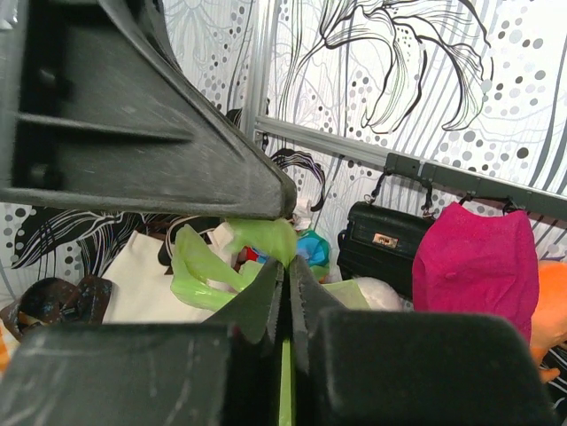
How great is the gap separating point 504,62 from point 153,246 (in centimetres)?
71.0

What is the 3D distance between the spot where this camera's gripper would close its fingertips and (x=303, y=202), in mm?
680

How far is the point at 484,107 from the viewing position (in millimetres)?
545

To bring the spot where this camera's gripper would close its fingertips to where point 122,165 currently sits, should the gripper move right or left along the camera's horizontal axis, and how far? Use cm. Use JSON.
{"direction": "left", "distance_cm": 5.3}

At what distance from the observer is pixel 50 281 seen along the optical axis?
62.9cm

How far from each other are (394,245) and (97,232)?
58.6 cm

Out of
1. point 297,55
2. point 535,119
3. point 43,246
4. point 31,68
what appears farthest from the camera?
point 297,55

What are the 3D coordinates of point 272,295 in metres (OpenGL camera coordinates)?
(-0.003, -0.021, -0.096)

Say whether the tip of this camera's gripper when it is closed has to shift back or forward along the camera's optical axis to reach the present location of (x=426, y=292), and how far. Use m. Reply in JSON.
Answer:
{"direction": "forward", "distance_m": 0.347}

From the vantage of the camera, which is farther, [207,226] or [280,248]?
[207,226]

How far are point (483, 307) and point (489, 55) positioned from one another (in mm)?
380

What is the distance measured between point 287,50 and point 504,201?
0.549m

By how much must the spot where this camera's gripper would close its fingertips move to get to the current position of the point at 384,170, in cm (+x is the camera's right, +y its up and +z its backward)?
(18.1, 10.3, -47.4)

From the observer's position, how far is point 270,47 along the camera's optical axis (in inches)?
31.47

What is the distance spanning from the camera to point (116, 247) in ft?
2.440

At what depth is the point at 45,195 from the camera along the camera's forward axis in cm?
10.3

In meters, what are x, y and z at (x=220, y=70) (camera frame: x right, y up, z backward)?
(-0.145, 0.328, -0.765)

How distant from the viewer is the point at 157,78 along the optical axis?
0.114 metres

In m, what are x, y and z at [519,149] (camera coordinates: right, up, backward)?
(0.363, 0.106, -0.526)

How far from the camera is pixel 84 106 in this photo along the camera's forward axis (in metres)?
0.109

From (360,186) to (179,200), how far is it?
64.5 cm

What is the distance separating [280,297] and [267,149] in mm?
807

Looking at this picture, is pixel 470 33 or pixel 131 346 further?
pixel 470 33

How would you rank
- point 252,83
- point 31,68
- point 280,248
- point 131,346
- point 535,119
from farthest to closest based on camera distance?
point 252,83
point 535,119
point 280,248
point 31,68
point 131,346

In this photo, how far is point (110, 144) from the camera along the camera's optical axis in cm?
11.0

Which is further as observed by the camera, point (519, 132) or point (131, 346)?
point (519, 132)

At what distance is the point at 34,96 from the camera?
10.0cm
